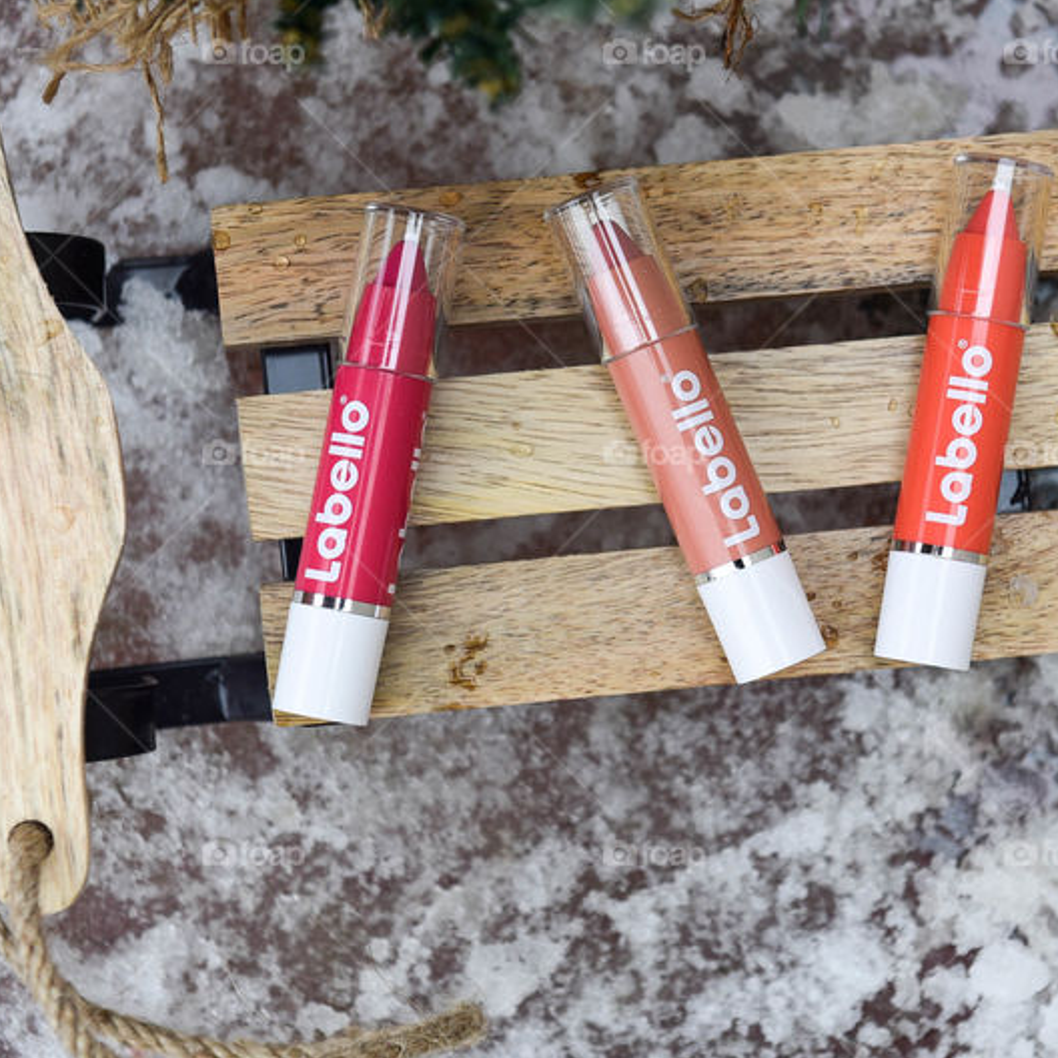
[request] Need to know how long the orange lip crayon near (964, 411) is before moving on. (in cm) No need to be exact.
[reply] 10
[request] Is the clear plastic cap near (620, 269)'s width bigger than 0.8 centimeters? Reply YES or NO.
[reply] YES
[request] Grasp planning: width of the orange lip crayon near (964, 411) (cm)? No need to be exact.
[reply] 2
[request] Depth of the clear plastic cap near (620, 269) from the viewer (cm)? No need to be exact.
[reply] 31
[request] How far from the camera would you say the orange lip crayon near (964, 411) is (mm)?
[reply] 308
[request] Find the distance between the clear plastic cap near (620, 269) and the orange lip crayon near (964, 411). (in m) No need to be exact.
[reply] 0.08
